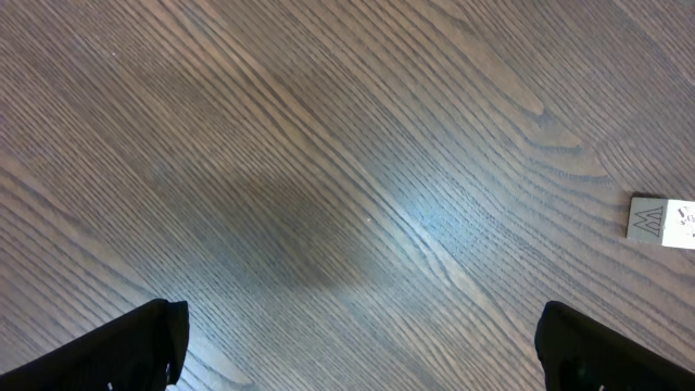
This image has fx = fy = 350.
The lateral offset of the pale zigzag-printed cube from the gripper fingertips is 20.6cm right.
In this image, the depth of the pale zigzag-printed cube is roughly 22.7cm.
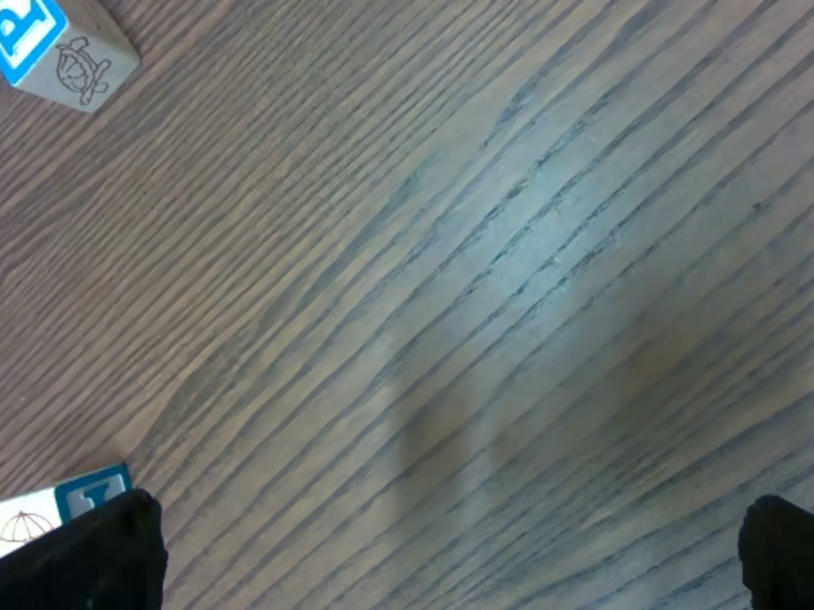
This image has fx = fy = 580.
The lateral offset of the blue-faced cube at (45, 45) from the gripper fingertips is 13.9cm left.
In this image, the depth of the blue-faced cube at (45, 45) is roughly 18.8cm.
